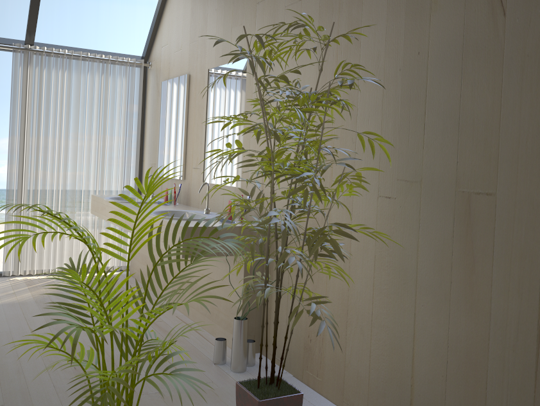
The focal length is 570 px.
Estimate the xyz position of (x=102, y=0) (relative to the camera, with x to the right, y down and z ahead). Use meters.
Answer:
(-4.46, -5.38, 14.70)

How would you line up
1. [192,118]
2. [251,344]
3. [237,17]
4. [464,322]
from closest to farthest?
[464,322], [251,344], [237,17], [192,118]

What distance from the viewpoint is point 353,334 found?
8.94 ft

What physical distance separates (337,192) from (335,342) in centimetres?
100

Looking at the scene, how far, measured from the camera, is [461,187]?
84.8 inches

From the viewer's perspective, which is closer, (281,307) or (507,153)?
(507,153)

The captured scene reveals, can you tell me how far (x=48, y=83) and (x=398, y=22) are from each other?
371cm

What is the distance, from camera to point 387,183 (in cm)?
252

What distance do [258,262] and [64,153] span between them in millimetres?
2890

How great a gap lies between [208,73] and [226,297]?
1.71 m

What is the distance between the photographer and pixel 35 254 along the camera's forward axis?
5.16 meters

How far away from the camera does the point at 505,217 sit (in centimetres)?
199

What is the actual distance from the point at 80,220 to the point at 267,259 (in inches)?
143

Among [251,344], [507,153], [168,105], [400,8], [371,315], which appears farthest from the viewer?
[168,105]

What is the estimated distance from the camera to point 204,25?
171 inches

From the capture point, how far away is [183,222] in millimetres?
3415

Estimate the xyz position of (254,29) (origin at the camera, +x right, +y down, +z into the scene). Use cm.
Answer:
(-10, -112, 361)

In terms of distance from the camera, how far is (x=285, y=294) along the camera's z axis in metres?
3.27

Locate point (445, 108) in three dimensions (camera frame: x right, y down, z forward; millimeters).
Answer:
(688, -369, 2221)

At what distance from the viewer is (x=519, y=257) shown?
6.39 feet

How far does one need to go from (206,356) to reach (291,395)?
4.09ft

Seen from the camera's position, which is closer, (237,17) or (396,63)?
(396,63)

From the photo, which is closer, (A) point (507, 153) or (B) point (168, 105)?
(A) point (507, 153)
